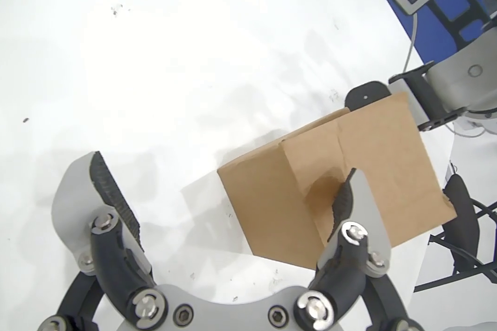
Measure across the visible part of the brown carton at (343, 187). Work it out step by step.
True size ≈ 13.4 cm
Edges: (243, 230), (426, 153)
Apparent size = √((426 - 243)² + (230 - 153)²) = 199 px
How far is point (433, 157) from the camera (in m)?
0.42
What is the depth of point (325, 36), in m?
0.32
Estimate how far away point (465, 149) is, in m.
2.59
